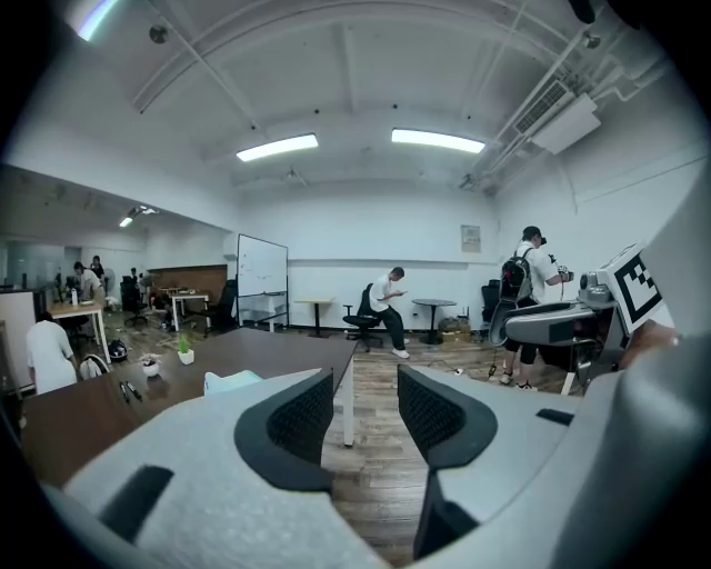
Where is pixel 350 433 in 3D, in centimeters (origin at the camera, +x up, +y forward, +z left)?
(-94.5, 85.0, 7.1)

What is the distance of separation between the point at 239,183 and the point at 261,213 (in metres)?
0.835

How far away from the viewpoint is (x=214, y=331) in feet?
8.295

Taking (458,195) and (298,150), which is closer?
(298,150)

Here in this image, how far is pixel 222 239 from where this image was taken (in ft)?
10.245

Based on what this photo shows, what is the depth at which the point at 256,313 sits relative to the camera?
2.960 m

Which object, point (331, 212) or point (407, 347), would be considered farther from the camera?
point (331, 212)

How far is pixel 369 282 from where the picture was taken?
3183mm

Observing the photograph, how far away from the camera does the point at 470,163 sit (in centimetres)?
231.3

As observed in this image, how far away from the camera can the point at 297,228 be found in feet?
10.322

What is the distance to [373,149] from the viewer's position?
91.52 inches

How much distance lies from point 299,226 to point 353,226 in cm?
109.8

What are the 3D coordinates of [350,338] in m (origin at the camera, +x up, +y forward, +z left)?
(-0.941, 2.831, 0.195)

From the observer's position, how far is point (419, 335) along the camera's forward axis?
3084mm

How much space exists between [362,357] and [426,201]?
303.8 centimetres

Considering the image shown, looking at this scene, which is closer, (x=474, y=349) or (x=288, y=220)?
(x=474, y=349)

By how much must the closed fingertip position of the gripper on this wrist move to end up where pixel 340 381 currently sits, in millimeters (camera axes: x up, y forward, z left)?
(-284, 421, 82)

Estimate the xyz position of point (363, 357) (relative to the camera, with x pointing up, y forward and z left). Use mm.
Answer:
(-997, 2182, -28)

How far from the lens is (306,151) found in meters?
2.320

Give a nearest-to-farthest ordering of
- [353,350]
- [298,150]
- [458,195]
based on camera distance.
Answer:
1. [353,350]
2. [298,150]
3. [458,195]

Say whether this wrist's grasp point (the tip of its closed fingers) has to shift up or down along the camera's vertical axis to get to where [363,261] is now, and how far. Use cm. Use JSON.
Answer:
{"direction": "up", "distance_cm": 48.6}

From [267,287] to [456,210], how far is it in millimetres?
3844

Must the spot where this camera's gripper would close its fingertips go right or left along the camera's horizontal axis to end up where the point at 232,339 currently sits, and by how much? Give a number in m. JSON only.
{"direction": "left", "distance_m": 0.702}

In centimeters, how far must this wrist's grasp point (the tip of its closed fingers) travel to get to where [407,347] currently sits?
268.2

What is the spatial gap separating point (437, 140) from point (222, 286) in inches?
196.79

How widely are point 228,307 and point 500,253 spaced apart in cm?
549.6

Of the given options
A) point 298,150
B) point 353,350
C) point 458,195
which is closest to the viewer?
point 353,350
